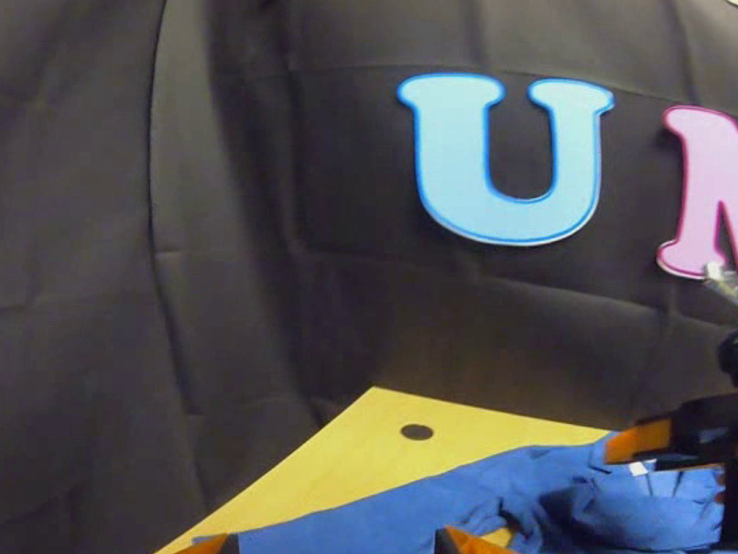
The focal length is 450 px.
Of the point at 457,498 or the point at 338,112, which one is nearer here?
the point at 457,498

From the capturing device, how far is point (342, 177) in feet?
2.343

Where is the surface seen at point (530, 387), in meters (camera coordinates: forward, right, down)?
(0.663, 0.270, 0.196)

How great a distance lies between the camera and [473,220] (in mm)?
635

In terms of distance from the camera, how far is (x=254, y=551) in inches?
11.53

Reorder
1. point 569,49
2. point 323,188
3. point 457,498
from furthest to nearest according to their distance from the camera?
point 323,188, point 569,49, point 457,498

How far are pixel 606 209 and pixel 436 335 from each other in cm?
35.6

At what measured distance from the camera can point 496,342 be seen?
672 mm

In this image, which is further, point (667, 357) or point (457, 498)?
point (667, 357)

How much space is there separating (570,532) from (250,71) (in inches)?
36.75

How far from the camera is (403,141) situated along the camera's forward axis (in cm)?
65.6

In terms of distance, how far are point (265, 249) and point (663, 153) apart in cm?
70.7

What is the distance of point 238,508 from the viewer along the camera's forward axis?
1.169ft

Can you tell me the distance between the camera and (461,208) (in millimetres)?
640

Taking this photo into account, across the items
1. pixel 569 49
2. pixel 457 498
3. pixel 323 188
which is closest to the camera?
pixel 457 498

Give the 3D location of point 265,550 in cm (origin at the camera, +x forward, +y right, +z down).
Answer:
(29.7, -8.6, 26.3)

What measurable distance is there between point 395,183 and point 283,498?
0.529 m

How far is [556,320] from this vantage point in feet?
2.063

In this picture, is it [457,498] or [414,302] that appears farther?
[414,302]

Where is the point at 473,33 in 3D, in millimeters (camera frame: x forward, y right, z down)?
(578, 170, -443)

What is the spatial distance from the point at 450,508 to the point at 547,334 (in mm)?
367

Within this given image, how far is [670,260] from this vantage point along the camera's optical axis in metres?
0.542

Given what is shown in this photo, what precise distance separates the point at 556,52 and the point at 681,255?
0.383m
